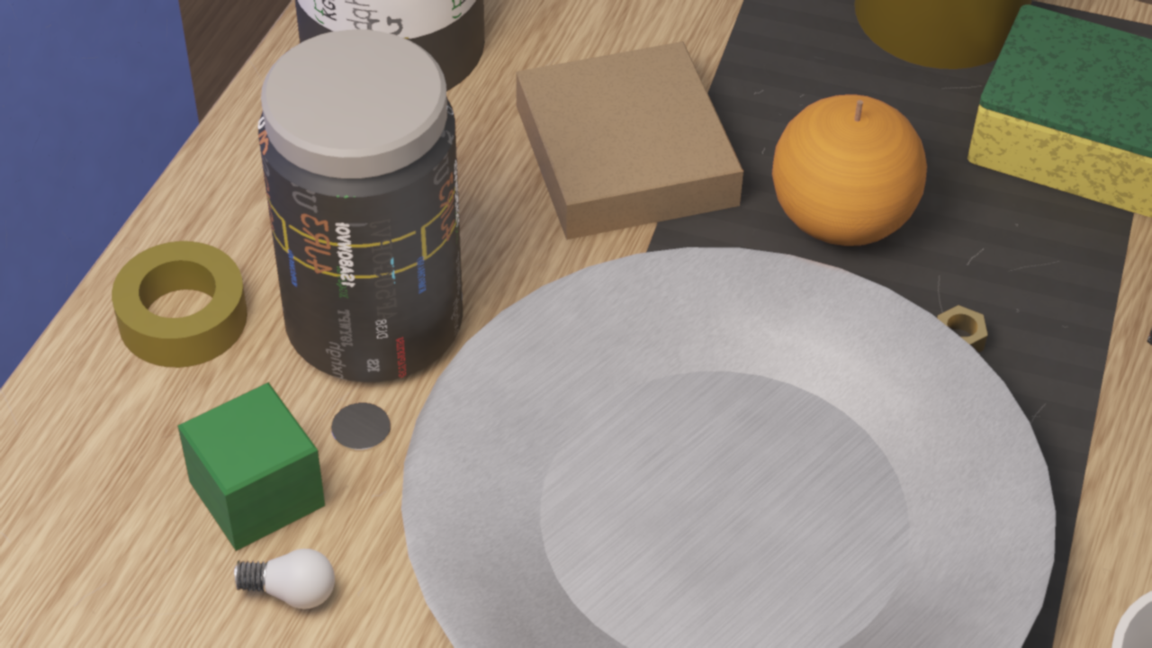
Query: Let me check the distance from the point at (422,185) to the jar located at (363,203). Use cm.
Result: 2.4 cm.
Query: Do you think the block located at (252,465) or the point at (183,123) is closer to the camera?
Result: The block located at (252,465).
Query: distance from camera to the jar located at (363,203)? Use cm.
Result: 79.4 cm.
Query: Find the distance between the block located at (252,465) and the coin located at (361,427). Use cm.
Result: 7.0 cm.
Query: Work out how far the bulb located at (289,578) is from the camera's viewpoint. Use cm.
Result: 79.6 cm.
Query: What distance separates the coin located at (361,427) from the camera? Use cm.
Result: 86.4 cm.
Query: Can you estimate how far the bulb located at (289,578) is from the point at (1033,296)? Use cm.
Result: 34.4 cm.
